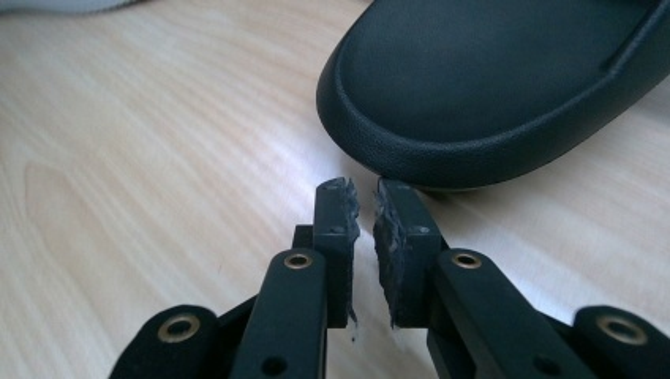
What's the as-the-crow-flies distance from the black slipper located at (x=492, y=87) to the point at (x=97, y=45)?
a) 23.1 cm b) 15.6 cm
a

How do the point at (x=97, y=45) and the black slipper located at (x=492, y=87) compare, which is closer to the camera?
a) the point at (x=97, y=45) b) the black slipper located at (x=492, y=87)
b

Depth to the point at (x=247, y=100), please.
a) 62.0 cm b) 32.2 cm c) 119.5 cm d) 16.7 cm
d

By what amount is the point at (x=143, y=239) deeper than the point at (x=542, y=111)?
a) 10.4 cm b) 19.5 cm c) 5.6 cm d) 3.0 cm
c

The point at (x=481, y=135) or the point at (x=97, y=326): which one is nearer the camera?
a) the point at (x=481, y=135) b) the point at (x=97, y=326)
a

